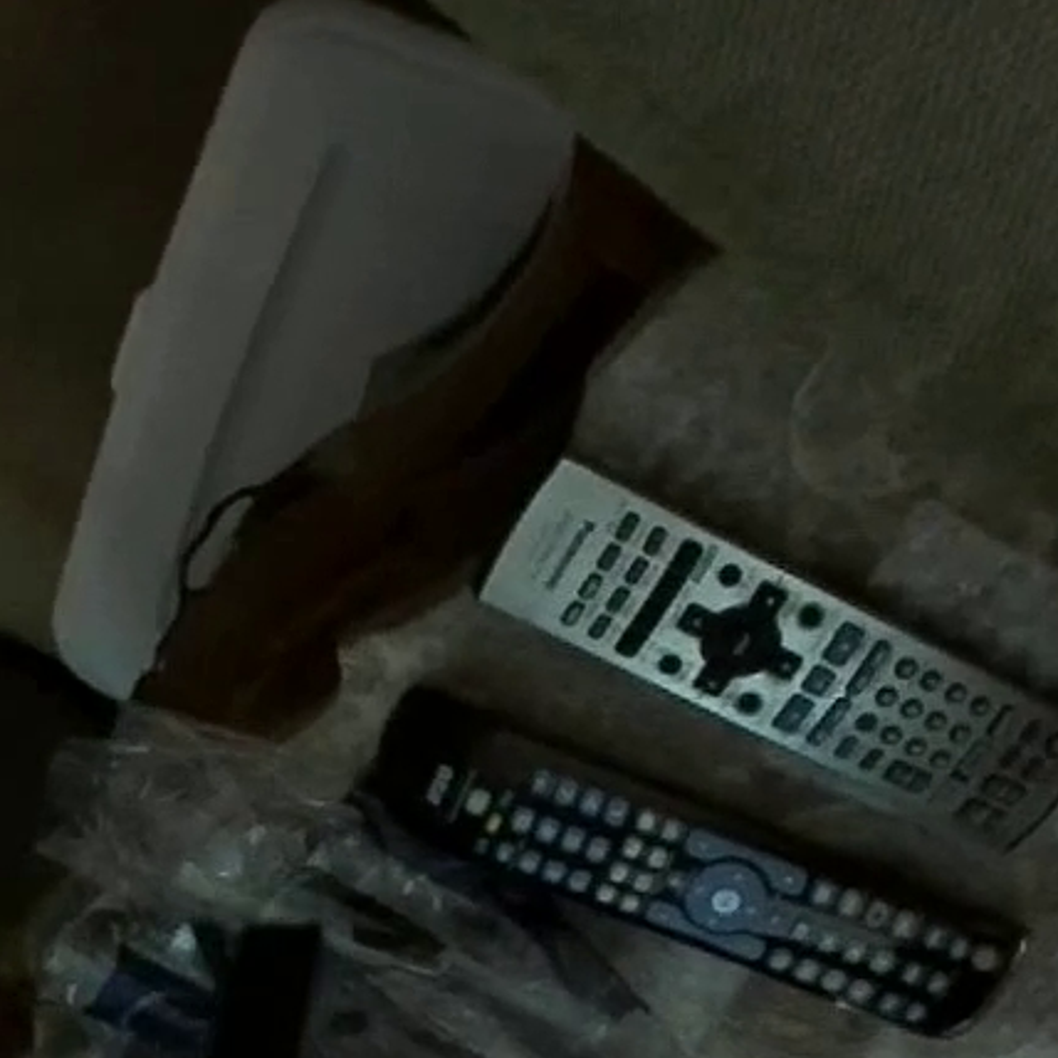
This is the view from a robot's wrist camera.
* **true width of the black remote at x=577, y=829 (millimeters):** 41
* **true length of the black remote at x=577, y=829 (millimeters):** 211
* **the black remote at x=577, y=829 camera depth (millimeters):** 553
